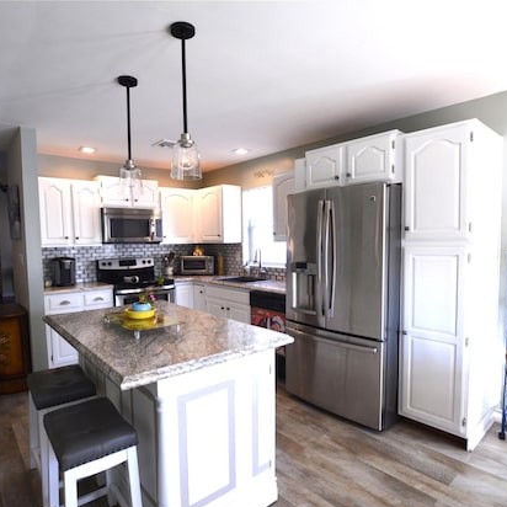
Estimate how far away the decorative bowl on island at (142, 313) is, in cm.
213.5
